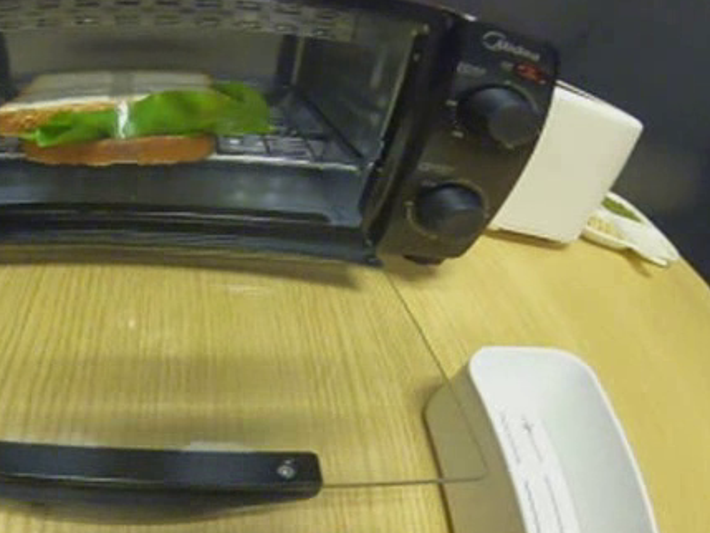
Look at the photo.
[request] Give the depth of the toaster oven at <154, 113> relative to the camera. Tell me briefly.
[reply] It's 0.225 metres away.
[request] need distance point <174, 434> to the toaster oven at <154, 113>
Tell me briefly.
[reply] It comes to 0.165 metres.
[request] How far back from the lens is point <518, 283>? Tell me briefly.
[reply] That's 0.392 metres.
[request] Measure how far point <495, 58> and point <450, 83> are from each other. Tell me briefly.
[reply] Looks like 0.028 metres.
